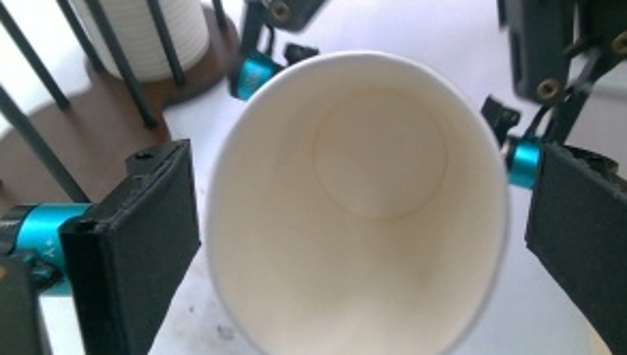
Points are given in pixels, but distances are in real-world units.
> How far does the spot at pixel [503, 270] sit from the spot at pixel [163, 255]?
roughly 187 mm
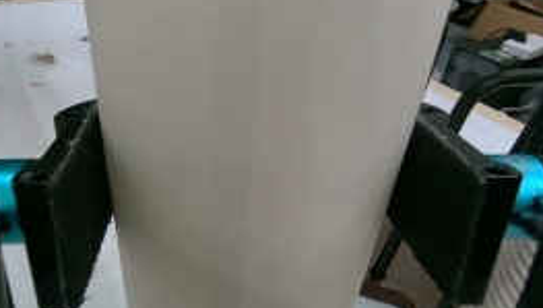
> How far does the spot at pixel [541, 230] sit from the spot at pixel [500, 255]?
roughly 130 mm
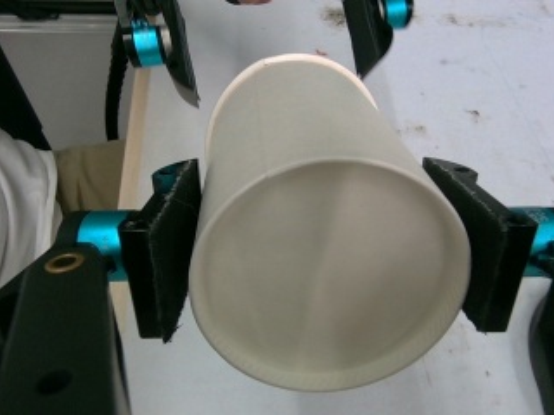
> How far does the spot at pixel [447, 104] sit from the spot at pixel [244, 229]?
roughly 279 mm
